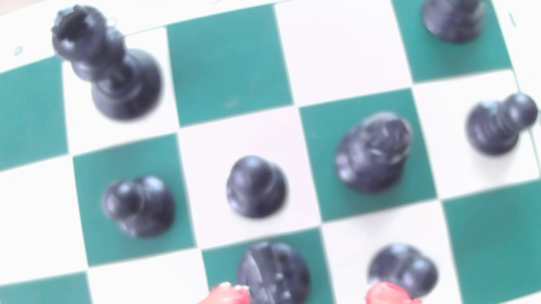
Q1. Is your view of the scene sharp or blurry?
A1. The image is somewhat blurry, with soft edges on the pieces.

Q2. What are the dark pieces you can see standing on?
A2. They are standing on a green and white checkered board.

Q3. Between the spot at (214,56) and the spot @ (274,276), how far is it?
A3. 8.0 cm

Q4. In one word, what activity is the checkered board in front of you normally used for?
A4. Chess

